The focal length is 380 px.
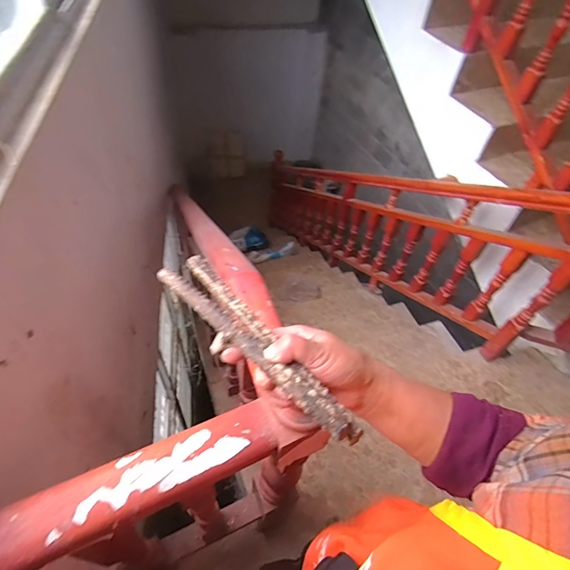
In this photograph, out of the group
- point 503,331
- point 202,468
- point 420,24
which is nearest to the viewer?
point 202,468

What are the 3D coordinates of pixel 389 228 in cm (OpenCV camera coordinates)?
(56.8, -30.7, 207.9)

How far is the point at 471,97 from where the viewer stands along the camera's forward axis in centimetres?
185.0

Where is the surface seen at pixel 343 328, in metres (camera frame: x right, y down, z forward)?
(0.336, 0.247, 2.182)

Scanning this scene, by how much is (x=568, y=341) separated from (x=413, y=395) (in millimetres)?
1412

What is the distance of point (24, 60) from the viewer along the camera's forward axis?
0.846 meters

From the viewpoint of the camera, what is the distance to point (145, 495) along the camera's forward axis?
1.617 feet

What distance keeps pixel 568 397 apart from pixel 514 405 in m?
0.247

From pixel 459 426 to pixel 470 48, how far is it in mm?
1913

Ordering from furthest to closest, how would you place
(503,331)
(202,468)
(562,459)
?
(503,331) → (202,468) → (562,459)

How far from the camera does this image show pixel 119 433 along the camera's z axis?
3.760 feet

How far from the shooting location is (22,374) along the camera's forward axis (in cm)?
65.3

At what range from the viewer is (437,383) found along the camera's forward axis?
1.510m

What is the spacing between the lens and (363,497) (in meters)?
1.234

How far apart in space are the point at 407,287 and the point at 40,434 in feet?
5.725

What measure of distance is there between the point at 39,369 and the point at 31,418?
3.44 inches

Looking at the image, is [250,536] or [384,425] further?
[250,536]

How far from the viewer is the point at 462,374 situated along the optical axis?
5.113 ft

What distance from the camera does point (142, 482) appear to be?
1.629 ft

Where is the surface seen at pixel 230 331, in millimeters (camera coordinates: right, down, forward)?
(-52, 44, 364)

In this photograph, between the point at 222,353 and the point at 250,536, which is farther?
the point at 250,536

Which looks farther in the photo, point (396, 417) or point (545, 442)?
point (396, 417)

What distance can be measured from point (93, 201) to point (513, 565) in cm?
139.6
